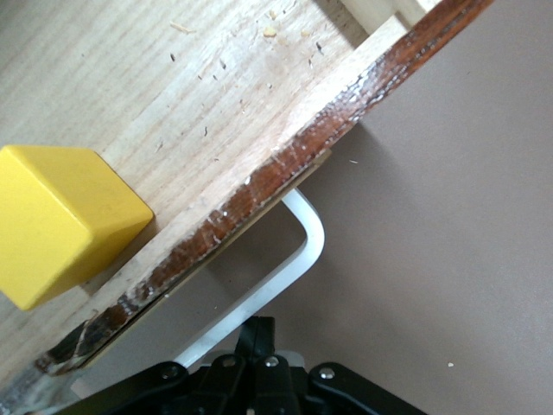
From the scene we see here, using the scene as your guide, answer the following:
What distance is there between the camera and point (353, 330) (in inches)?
11.40

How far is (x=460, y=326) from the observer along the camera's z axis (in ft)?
0.91

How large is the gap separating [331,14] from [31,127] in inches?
6.42

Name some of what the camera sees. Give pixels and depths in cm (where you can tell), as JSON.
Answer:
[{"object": "white handle", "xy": [312, 248]}, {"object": "block", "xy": [60, 220], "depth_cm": 12.7}]

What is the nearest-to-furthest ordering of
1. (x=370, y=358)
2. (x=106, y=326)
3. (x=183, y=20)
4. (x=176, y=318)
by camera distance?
(x=106, y=326), (x=183, y=20), (x=370, y=358), (x=176, y=318)

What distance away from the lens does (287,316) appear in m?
0.30

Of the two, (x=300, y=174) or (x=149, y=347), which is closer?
(x=300, y=174)

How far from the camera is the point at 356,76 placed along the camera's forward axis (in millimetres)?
93

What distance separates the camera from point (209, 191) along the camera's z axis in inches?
4.51

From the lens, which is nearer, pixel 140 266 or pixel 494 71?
pixel 140 266

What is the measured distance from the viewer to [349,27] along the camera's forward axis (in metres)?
0.15

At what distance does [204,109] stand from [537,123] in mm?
248

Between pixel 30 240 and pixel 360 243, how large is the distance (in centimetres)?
22.3

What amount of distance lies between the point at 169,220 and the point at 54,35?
0.11m

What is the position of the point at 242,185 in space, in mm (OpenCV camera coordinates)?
(-11, -8, 100)

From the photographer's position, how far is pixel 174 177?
6.79 inches

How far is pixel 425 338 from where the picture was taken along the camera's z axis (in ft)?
0.92

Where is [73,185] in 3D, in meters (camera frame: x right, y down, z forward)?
(-0.086, -0.011, 0.139)
